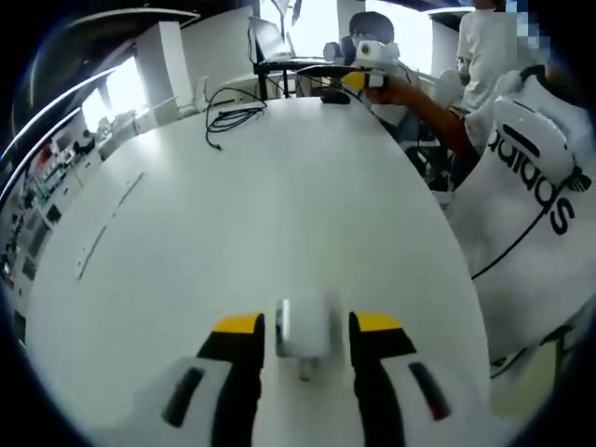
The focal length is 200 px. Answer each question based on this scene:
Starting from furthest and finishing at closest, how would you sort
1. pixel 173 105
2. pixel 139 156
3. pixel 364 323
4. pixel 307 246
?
pixel 173 105, pixel 139 156, pixel 307 246, pixel 364 323

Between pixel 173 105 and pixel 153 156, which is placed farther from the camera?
pixel 173 105

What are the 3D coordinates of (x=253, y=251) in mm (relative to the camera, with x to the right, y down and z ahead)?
(-49, 29, 194)

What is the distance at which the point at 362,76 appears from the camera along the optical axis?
24.3 cm

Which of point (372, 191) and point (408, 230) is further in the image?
point (372, 191)

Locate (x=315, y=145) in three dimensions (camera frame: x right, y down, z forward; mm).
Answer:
(24, -140, 336)

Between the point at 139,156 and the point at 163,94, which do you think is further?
the point at 163,94

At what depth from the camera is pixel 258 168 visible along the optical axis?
0.30 m

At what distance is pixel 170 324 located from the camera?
0.14 m

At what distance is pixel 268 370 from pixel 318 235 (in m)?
0.14

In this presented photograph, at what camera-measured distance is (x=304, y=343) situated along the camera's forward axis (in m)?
0.10

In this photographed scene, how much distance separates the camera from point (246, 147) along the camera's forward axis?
355 mm

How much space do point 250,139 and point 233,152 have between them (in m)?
0.06

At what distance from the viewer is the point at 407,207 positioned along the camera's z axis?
0.731 ft

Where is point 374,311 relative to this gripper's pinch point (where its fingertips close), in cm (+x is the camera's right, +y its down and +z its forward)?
(6.4, 2.4, 2.1)

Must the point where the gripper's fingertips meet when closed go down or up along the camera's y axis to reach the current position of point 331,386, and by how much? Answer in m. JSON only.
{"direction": "down", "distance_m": 0.070}

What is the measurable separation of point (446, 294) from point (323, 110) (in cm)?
53.3

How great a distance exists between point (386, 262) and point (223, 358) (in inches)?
6.41

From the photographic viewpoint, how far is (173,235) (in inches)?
8.48

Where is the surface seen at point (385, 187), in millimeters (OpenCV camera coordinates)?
(113, -49, 249)

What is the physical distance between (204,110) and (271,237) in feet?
10.36

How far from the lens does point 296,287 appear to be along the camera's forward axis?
16.6cm

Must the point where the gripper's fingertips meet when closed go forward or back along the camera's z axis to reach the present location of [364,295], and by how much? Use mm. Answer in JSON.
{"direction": "forward", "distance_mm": 32}

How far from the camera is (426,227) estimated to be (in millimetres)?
199

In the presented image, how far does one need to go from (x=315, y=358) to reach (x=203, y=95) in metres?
3.32

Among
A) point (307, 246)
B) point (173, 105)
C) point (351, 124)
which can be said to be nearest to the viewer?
point (307, 246)

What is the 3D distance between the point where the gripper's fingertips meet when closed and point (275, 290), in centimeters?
4.7
